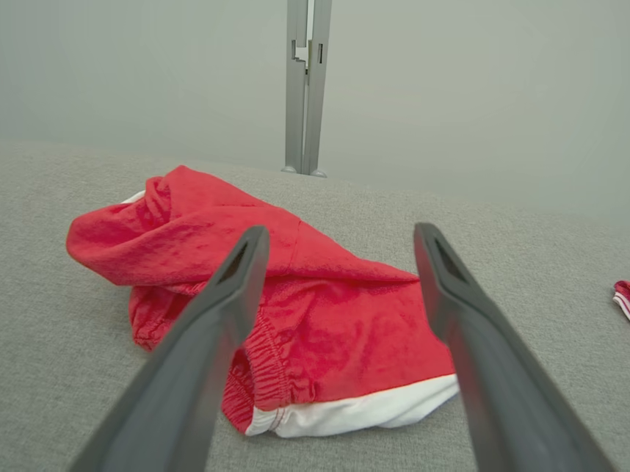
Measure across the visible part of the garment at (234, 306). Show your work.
Real span ≈ 24.2 cm
Opposite edges: (72, 224), (434, 407)
Span in pixels = √((434 − 72)² + (407 − 224)²) = 406 px
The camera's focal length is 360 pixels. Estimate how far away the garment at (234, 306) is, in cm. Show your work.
Distance = focal length × real span ÷ span in pixels = 360 × 24.2 ÷ 406 = 21.5 cm
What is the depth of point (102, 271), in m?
0.212
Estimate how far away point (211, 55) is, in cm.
72.9
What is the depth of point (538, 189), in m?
0.766
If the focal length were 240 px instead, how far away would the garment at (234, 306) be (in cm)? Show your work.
Distance = focal length × real span ÷ span in pixels = 240 × 24.2 ÷ 406 = 14.3 cm
